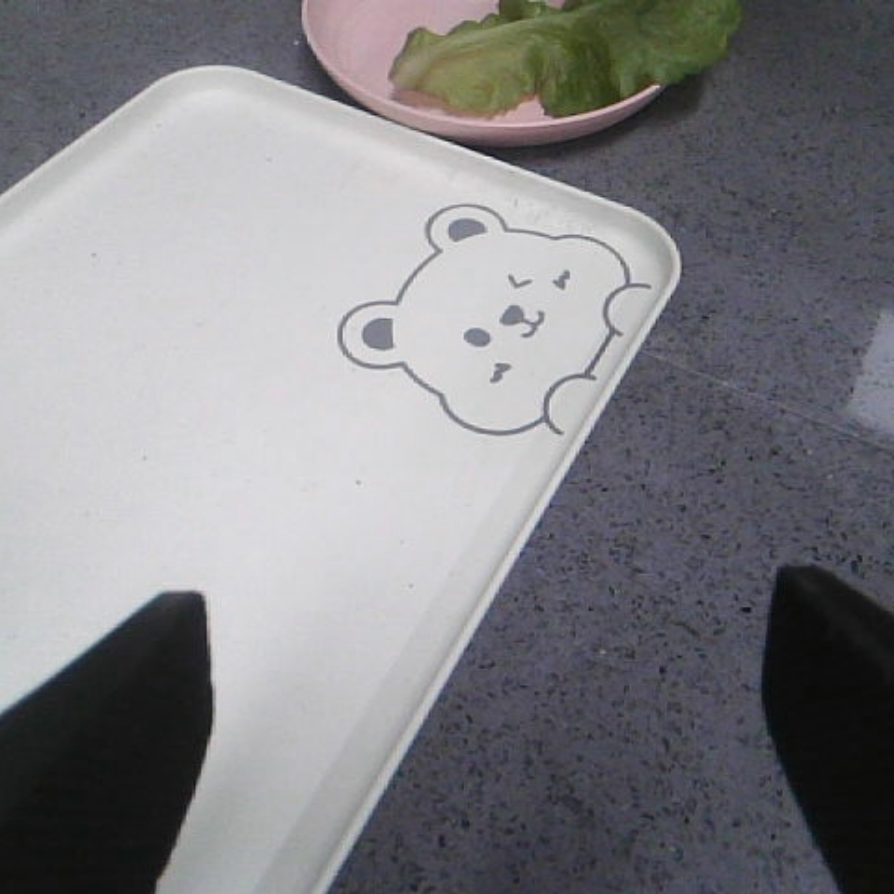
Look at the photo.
**For the slowest grab of the tray seen at [278, 354], should the gripper parked at the left or right edge of the picture be used?
A: left B: right**
B

**Looking at a transparency of this image from its reverse side, is the tray seen at [278, 354] to the right or left?
A: left B: right**
B

